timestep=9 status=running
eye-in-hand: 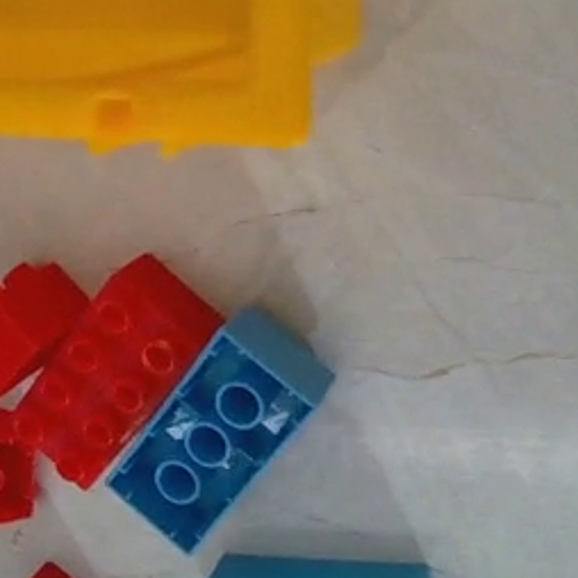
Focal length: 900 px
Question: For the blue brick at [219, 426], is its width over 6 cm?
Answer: no

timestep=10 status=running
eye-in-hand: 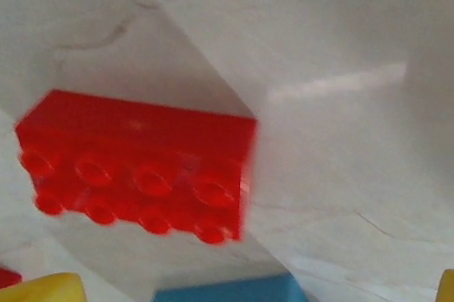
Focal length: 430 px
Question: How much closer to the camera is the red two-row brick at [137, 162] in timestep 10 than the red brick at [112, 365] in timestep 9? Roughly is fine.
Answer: 13 cm

